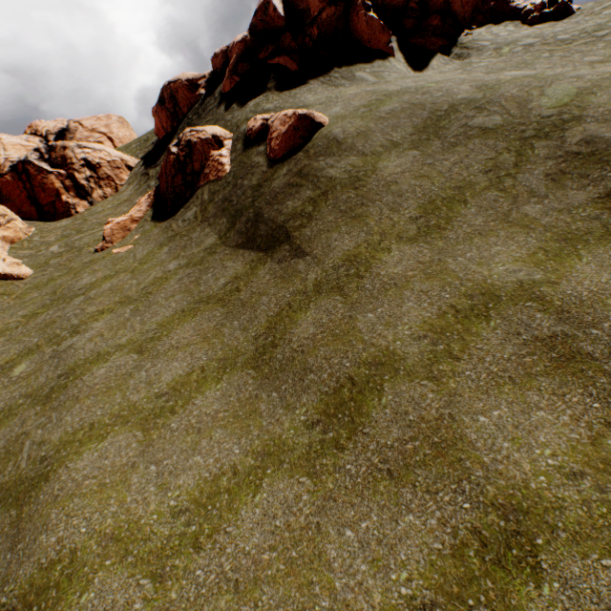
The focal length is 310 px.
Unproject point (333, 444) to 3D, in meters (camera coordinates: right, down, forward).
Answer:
(0.56, 2.74, 6.02)

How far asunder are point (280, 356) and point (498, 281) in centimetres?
564

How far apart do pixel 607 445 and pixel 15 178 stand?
36.5 metres

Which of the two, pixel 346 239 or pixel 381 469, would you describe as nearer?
pixel 381 469

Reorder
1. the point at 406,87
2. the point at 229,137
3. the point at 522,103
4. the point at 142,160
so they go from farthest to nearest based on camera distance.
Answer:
the point at 142,160 > the point at 229,137 > the point at 406,87 > the point at 522,103

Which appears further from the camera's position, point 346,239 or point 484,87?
point 484,87

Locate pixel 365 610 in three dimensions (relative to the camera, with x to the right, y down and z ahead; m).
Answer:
(0.83, 4.25, 4.26)

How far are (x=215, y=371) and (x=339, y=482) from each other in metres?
4.43

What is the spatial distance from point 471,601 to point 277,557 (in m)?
2.80

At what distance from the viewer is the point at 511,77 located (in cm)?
1296

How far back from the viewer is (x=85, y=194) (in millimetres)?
25422

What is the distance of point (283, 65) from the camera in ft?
61.5

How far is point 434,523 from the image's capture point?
474 centimetres

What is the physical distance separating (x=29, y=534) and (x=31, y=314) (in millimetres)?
11420

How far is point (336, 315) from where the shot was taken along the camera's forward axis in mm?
7988

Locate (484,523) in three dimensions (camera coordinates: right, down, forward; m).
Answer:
(2.64, 3.22, 4.51)

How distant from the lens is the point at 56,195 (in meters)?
24.6

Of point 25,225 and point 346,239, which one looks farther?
point 25,225

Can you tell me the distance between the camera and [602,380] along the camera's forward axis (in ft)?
18.2

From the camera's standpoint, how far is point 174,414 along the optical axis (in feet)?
25.0

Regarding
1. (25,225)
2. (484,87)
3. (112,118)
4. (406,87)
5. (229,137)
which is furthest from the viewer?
(112,118)

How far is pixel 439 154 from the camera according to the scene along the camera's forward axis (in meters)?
11.1

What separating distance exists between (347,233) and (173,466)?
785 centimetres
